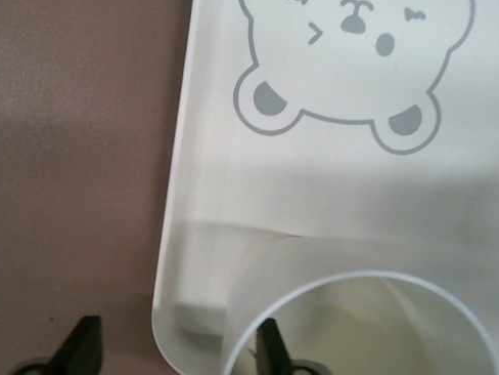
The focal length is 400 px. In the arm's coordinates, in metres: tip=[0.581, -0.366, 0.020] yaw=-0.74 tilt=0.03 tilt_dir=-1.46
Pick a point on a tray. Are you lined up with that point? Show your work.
Tray: pixel (353, 105)
Going straight down, the gripper lands at: (179, 328)
Gap right in the picture ≈ 0.080 m
Gap up in the picture ≈ 0.101 m
Picture right, in the arm's axes = (cos(yaw), sin(yaw)) = (cos(-0.74), sin(-0.74)) = (0.738, -0.674)
Picture up, in the arm's axes = (-sin(yaw), cos(yaw)) = (0.674, 0.738)
Move = gap right × picture right + gap up × picture up = 0.080 × (0.738, -0.674) + 0.101 × (0.674, 0.738) = (0.127, 0.021) m
New position = tip + move = (0.581, -0.366) + (0.127, 0.021) = (0.708, -0.345) m
Distance to move = √(0.127² + 0.021²) = 0.129 m
Lined up (within 0.02 m)? 0.129 ≥ 0.02, so no
